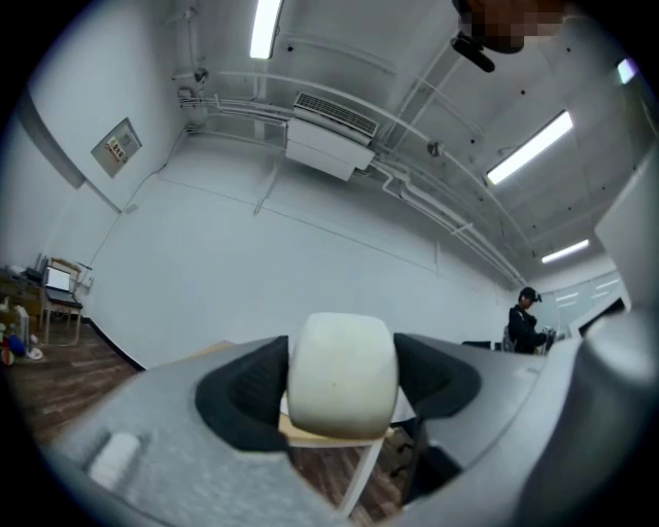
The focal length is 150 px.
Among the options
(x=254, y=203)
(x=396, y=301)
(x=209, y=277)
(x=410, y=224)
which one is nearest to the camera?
(x=209, y=277)

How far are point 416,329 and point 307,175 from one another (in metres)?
2.173

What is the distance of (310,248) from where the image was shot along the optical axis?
141.9cm

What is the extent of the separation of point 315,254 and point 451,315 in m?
2.035

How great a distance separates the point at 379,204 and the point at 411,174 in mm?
539

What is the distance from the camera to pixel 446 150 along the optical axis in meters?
1.059

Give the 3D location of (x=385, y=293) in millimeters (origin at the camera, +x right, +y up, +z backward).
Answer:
(549, -316, -1549)

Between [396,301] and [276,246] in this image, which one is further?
[396,301]

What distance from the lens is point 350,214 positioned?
1677 mm

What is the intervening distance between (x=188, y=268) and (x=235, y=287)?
45.6 centimetres

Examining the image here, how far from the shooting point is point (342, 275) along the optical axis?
4.758 feet

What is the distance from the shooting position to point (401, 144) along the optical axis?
1413 mm

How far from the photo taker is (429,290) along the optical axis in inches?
69.77

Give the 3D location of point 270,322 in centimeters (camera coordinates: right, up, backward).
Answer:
(-49.8, -47.3, -114.4)

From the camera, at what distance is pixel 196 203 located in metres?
1.158

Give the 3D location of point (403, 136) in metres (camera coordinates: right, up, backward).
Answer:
(0.745, 1.353, -1.289)

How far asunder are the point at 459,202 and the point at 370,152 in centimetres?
152.2

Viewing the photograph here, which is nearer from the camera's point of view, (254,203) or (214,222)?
(214,222)

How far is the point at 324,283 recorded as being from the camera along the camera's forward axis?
1374 millimetres

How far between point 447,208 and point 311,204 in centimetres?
152.6

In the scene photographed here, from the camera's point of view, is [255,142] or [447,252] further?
[447,252]

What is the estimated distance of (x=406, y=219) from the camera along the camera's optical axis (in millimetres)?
1966

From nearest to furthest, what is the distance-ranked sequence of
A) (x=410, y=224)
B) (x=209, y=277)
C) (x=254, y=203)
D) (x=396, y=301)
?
(x=209, y=277) → (x=254, y=203) → (x=396, y=301) → (x=410, y=224)
